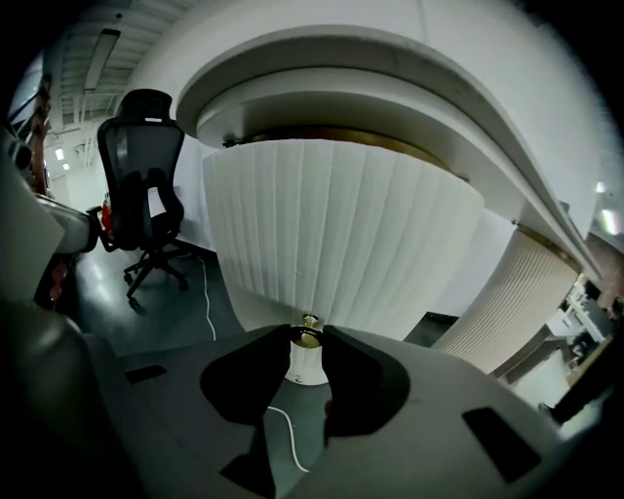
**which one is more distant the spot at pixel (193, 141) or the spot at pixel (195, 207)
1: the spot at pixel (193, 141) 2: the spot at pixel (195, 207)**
2: the spot at pixel (195, 207)

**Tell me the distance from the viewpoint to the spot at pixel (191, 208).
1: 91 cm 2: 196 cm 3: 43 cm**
1: 91 cm

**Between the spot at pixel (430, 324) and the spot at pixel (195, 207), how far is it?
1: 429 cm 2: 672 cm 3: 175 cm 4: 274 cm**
3: 175 cm

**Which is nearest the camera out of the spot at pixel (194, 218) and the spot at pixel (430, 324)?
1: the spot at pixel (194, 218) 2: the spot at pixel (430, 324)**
2: the spot at pixel (430, 324)

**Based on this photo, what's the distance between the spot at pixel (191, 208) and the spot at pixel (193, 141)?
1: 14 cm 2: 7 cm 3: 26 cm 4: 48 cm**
4: 48 cm

